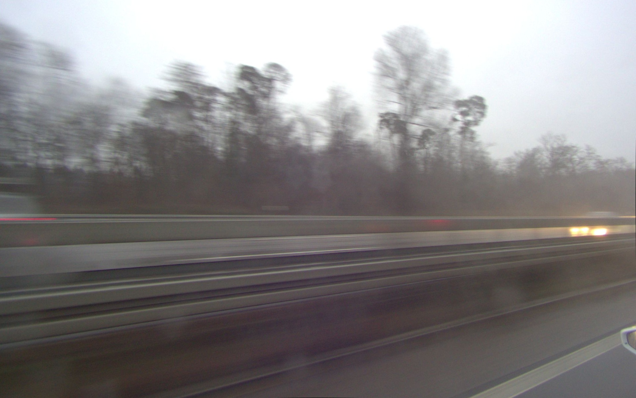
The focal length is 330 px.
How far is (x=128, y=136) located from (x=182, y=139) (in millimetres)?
7403

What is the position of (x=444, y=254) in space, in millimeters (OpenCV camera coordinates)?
(1707, 703, 4489)

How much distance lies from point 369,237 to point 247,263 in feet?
5.29

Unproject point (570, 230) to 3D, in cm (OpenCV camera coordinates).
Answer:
(622, 69, 810)

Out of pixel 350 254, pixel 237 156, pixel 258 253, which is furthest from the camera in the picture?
pixel 237 156

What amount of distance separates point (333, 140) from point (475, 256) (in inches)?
2024

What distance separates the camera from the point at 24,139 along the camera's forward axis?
30.6 meters

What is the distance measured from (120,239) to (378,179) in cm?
3622

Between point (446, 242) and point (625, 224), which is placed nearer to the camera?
point (446, 242)

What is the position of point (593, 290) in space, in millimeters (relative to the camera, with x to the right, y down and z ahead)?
(4754, 1486, 5685)

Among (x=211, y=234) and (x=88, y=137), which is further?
(x=88, y=137)

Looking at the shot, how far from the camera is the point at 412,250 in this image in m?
5.31

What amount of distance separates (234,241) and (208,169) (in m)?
43.6

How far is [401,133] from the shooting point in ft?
144

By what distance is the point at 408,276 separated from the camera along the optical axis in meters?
4.34

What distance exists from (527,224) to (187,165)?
124 ft

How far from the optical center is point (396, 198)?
38.9 metres

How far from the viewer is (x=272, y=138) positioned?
42484 mm

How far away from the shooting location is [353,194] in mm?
35158

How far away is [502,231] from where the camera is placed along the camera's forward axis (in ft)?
21.0

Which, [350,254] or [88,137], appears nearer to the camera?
[350,254]

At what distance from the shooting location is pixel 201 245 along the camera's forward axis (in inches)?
125

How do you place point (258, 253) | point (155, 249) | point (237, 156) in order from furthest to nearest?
point (237, 156) > point (258, 253) > point (155, 249)
